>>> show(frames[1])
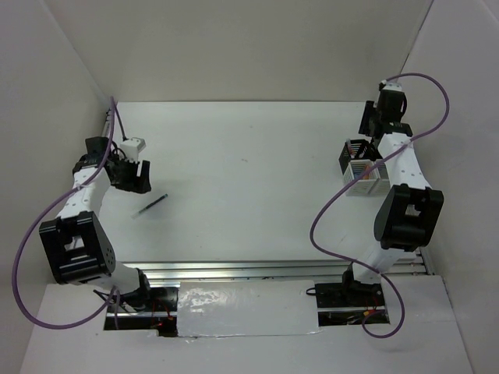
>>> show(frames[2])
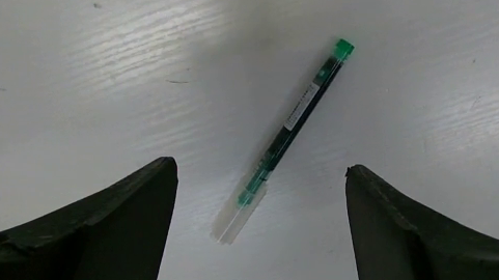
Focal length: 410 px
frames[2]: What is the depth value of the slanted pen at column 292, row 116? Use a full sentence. Along the camera's viewing axis, the slanted pen at column 292, row 116 is 23.3 centimetres out.
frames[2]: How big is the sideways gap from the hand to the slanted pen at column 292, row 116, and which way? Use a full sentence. Compared with the fingertips, the slanted pen at column 292, row 116 sits off to the side by 1.5 centimetres to the right.
